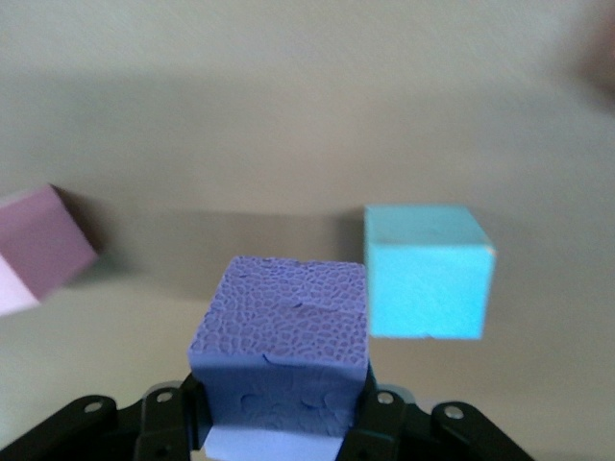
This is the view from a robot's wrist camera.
Where in the image do you see a light blue block, and how far from the camera (in m)? If it isn't there, say null. -> x=429, y=273, 0.191 m
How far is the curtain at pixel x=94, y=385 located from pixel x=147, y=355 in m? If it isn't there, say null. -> null
Is a purple block visible? Reply YES or NO. -> YES
